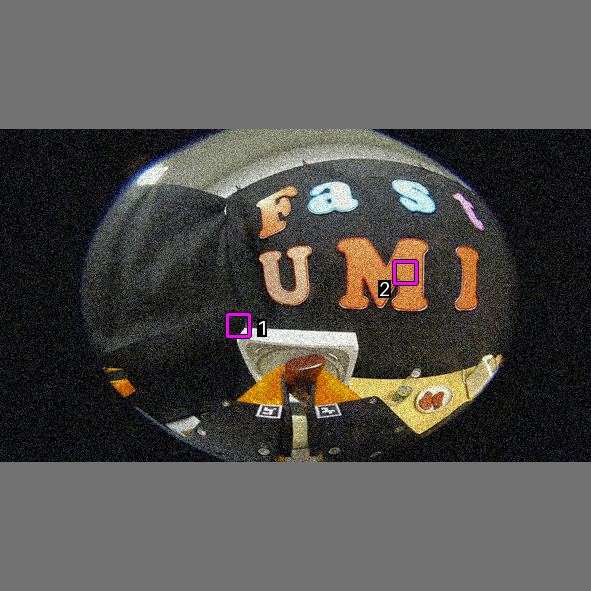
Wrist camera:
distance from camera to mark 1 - 87.4 cm
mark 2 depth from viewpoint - 43.2 cm
